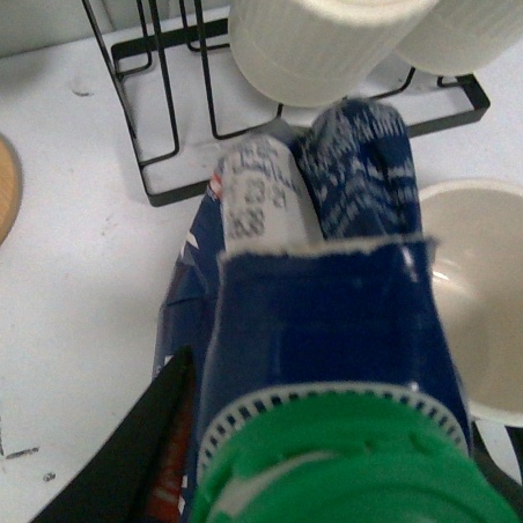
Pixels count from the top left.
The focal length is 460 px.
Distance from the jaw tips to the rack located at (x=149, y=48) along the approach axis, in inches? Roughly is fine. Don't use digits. eleven inches
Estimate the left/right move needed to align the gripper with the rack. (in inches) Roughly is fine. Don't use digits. two inches left
